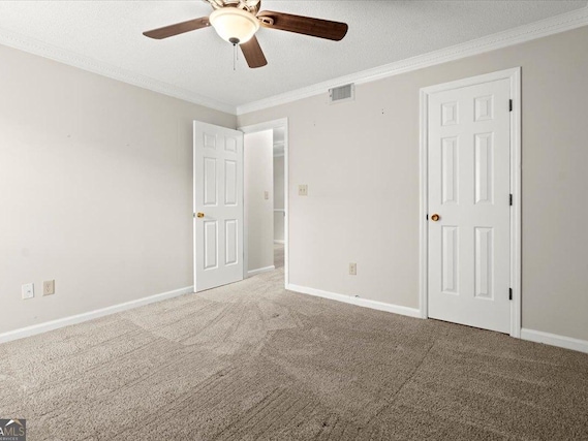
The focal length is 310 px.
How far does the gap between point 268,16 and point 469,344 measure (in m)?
2.69

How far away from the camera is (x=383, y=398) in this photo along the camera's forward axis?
5.82 feet

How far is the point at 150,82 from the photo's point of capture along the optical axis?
11.2 ft

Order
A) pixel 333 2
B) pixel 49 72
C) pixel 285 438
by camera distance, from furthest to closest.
pixel 49 72, pixel 333 2, pixel 285 438

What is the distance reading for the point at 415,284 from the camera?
3.06 meters

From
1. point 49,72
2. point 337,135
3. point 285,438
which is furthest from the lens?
point 337,135

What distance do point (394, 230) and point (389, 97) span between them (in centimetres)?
135

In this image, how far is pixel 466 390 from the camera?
1846 millimetres

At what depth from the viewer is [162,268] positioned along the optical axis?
361 centimetres

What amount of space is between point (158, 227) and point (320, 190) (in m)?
1.92

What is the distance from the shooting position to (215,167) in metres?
4.03

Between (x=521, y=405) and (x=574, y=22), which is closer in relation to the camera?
(x=521, y=405)

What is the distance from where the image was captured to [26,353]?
230 cm

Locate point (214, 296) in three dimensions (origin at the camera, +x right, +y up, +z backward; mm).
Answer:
(-937, -897, -3687)

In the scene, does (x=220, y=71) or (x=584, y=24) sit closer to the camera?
(x=584, y=24)

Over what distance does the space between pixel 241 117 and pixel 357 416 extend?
155 inches

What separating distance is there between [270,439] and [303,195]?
2.74 meters

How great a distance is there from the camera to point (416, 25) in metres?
2.42

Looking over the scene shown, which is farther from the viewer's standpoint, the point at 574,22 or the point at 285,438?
the point at 574,22

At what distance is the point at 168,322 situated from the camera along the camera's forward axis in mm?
2895

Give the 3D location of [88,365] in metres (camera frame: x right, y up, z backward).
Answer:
(-1.41, -0.99, -2.13)

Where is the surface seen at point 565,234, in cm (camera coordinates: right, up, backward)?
(202, -11, -237)

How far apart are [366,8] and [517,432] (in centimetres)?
264
